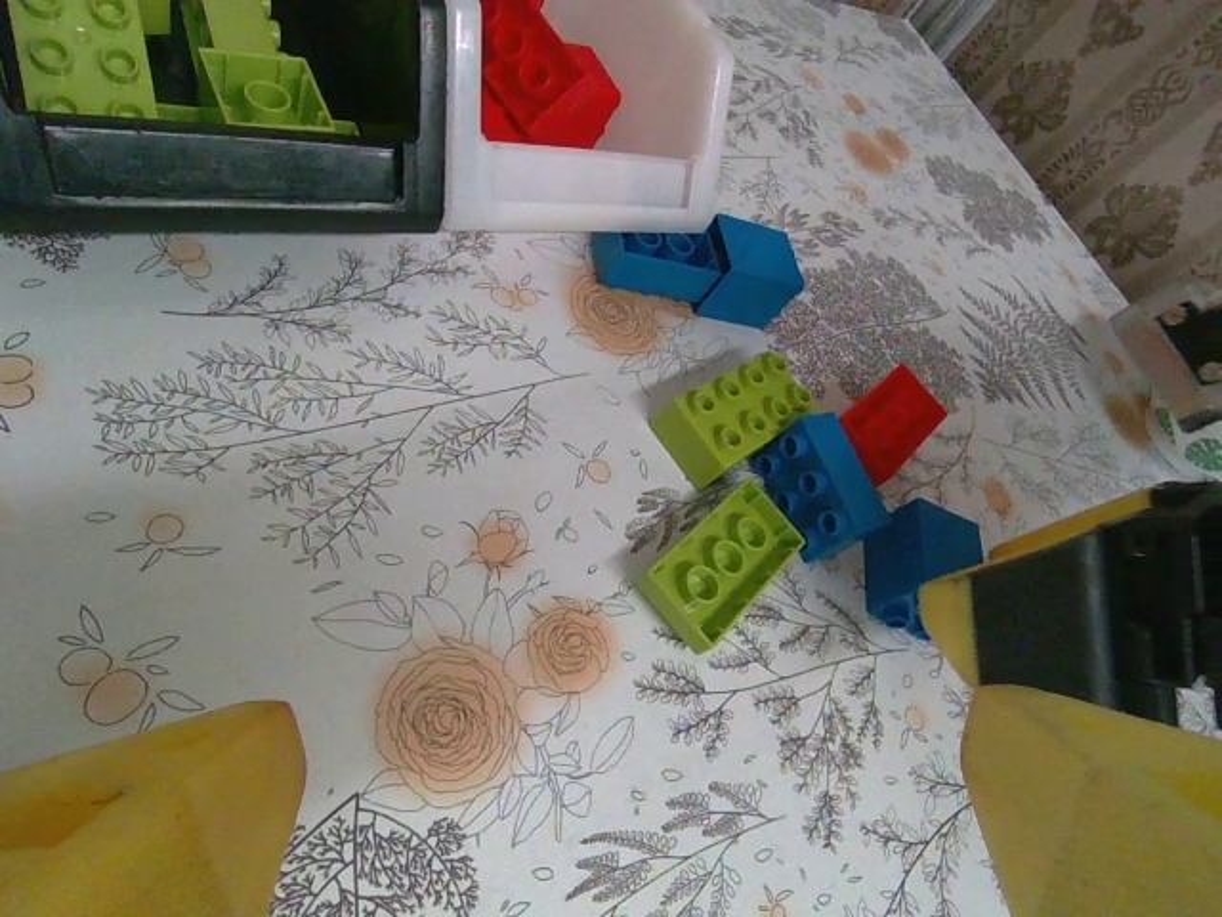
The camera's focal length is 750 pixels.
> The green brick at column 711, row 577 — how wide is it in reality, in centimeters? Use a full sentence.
A grasp on the green brick at column 711, row 577 requires a jaw opening of about 3.2 centimeters.
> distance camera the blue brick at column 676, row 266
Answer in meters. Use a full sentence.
Along the camera's viewing axis, the blue brick at column 676, row 266 is 0.301 meters out.
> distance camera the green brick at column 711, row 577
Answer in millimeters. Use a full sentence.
From the lens, the green brick at column 711, row 577 is about 248 millimeters away.
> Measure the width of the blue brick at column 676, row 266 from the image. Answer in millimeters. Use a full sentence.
Measured across, the blue brick at column 676, row 266 comes to 25 millimeters.
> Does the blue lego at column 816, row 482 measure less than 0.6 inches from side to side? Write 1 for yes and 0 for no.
0
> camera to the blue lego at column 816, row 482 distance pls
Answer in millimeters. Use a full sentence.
The camera is separated from the blue lego at column 816, row 482 by 269 millimeters.
